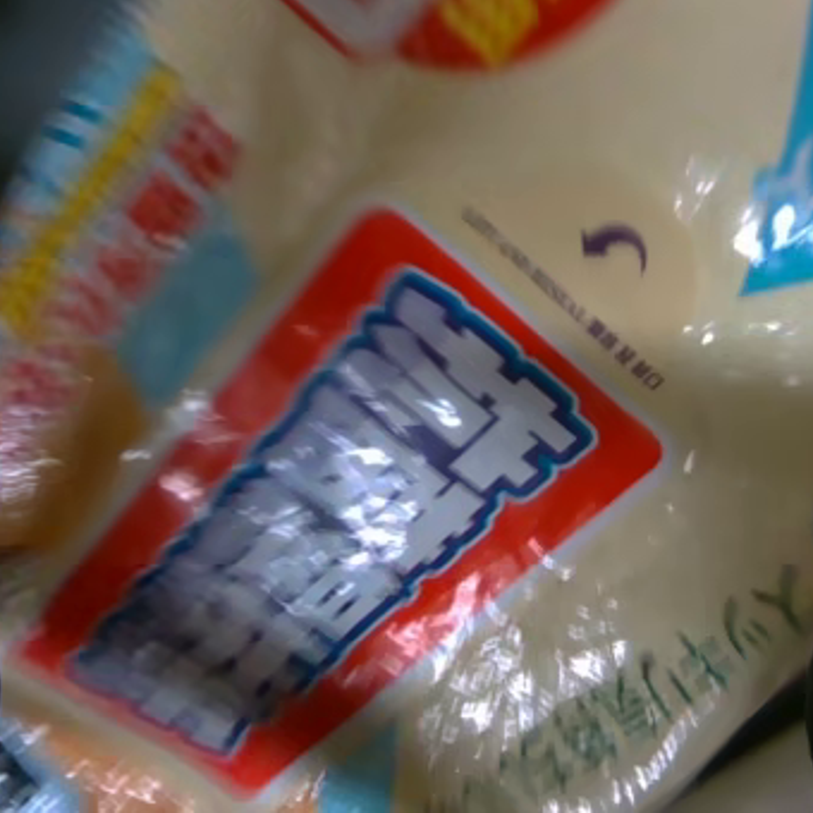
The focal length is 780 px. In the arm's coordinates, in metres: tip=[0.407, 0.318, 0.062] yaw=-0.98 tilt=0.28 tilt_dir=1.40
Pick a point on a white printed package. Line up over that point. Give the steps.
White printed package: pixel (567, 285)
Going straight down, the gripper lands at: (401, 603)
Offset right in the picture ≈ 0.019 m
Offset up in the picture ≈ 0.045 m
Picture right, in the arm's axes = (cos(yaw), sin(yaw)) = (cos(-0.98), sin(-0.98)) = (0.557, -0.830)
Picture up, in the arm's axes = (-sin(yaw), cos(yaw)) = (0.830, 0.557)
Move = offset right × picture right + offset up × picture up = 0.019 × (0.557, -0.830) + 0.045 × (0.830, 0.557) = (0.048, 0.009) m
Target = tip + move = (0.407, 0.318) + (0.048, 0.009) = (0.455, 0.327) m
Length of the move = √(0.048² + 0.009²) = 0.049 m
Lined up before the move (within 0.02 m)? 0.049 ≥ 0.02, so no
